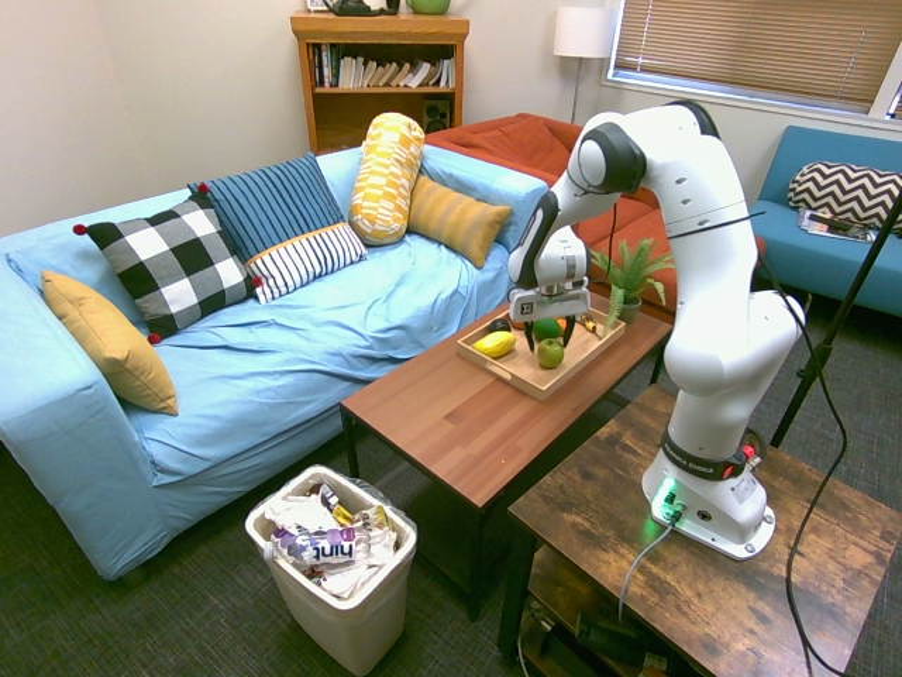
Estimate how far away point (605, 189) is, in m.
0.983
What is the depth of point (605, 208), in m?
1.026
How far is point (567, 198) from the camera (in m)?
1.028
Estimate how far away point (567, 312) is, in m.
1.374
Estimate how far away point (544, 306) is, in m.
1.357
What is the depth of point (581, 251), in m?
1.187
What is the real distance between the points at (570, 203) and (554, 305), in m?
0.373
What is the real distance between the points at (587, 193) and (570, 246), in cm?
19.7
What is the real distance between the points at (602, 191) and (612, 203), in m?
0.045
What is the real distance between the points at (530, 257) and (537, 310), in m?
0.244
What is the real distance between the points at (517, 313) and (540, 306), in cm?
5.7
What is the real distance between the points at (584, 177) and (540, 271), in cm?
23.2
